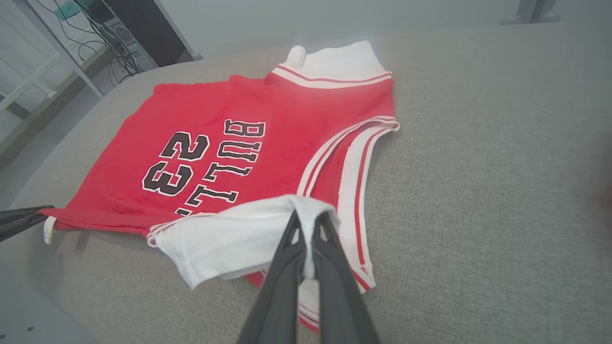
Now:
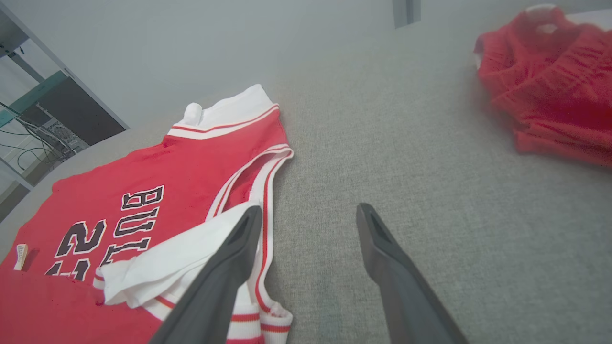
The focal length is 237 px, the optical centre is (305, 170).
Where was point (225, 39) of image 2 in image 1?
out of view
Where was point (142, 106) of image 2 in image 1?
[206, 29]
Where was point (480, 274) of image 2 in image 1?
out of view
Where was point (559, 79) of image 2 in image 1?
out of view
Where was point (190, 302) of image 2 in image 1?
on the gripper
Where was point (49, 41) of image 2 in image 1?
out of view
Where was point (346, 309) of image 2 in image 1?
out of view
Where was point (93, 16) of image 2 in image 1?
out of view
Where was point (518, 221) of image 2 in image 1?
out of view
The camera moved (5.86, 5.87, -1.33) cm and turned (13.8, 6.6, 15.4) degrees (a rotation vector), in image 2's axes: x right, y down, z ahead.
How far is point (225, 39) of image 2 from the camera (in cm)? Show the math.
Same point in image 1: out of view, so can't triangulate
Depth ≈ 62.3 cm
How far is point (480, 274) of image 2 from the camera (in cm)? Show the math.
Same point in image 1: out of view, so can't triangulate
Depth ≈ 12.2 cm
